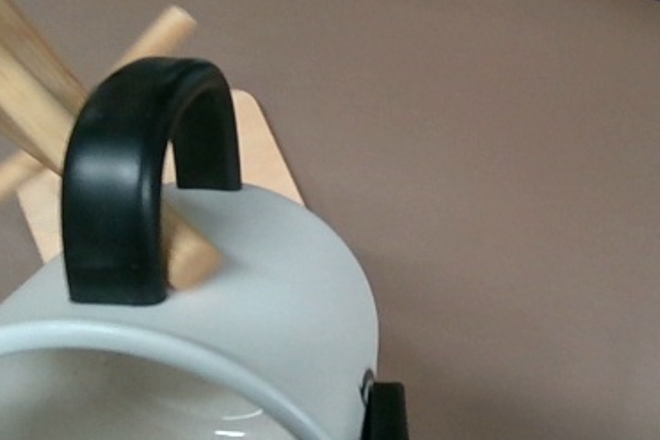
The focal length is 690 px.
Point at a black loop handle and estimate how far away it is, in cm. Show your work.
Pixel: (157, 102)
Edges: (151, 57), (151, 303)
Span in the image = 303 - 57 = 246 px
Real span: about 4.3 cm
Depth = focal length * real span / span in the image = 690 * 4.3 / 246 = 12.1 cm
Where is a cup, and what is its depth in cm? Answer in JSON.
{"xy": [70, 399], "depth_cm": 16.8}
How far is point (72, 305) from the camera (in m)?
0.111
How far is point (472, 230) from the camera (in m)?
0.473
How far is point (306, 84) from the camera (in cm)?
48.3
